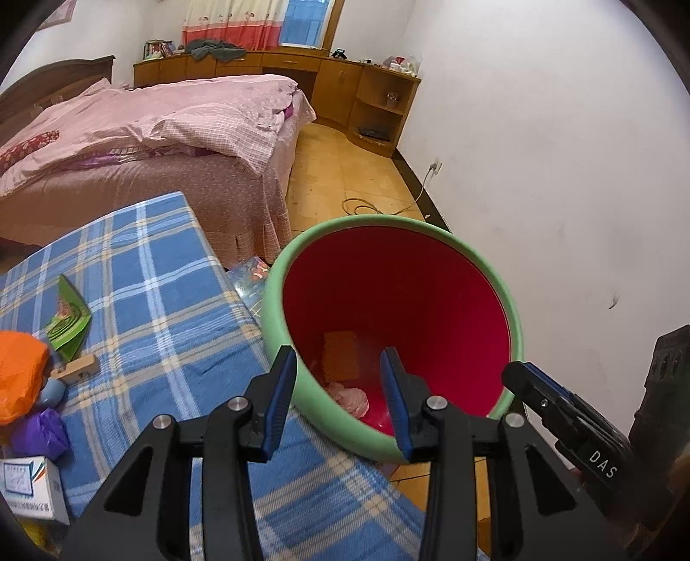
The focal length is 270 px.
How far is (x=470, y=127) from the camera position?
106.9cm

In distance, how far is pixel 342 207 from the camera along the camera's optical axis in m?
1.398

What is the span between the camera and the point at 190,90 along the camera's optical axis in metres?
1.036

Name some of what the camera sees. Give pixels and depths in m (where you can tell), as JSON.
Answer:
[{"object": "crumpled pink paper", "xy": [352, 399], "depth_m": 0.345}, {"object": "blue plaid table", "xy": [164, 276], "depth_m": 0.199}, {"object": "small wooden block", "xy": [78, 369]}, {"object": "orange bag", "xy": [20, 376]}, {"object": "white box", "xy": [32, 488]}, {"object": "green booklet", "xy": [69, 319]}]

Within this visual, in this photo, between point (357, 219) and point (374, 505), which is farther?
point (357, 219)

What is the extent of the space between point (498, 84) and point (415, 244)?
120.3 cm

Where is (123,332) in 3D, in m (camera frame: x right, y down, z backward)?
(-0.172, 0.037, -0.154)

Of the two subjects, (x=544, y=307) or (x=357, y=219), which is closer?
(x=357, y=219)

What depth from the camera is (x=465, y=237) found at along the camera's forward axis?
1130 millimetres

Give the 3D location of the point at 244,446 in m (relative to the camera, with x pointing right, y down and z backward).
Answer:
(-0.027, 0.045, -0.061)

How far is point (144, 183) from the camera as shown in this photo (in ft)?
1.770

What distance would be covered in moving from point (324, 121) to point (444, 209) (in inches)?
73.96

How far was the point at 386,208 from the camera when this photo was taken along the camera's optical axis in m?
1.501

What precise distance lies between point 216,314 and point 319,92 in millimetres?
2847

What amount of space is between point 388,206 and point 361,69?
1.607 m

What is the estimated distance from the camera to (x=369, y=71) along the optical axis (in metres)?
1.814

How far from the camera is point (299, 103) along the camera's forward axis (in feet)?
4.536

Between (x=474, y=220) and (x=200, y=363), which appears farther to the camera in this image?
(x=474, y=220)
